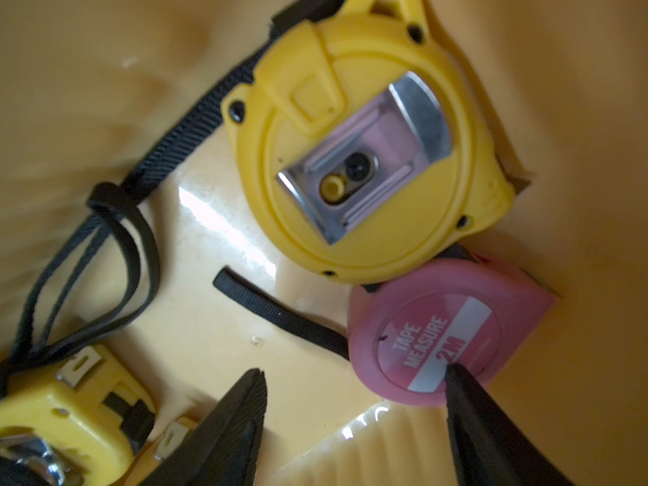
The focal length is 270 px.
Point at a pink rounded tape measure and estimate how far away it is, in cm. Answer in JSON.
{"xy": [459, 311], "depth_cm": 8.4}
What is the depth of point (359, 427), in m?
0.133
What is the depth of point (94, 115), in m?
0.062
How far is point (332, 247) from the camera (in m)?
0.068
